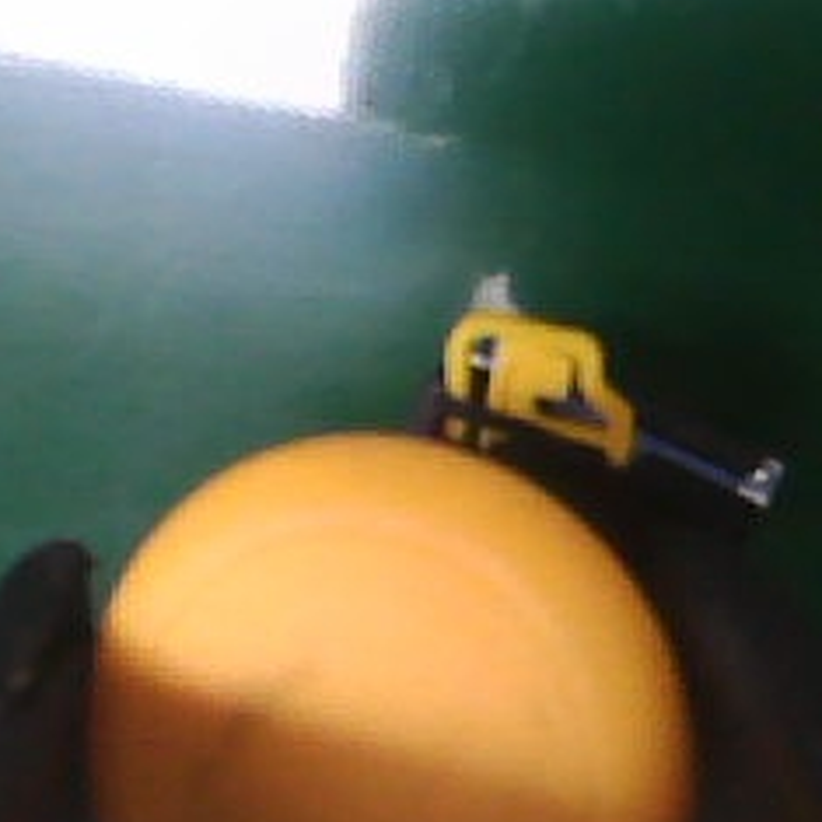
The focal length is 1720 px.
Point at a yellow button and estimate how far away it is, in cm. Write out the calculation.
Pixel: (390, 718)
Edges: (96, 755), (690, 755)
Span in the image = 690 - 96 = 594 px
Actual span ~ 3.5 cm
Depth = focal length * actual span / span in the image = 1720 * 3.5 / 594 = 10.1 cm
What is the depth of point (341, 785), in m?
0.101
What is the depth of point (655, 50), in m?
0.179
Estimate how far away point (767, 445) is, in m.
0.181
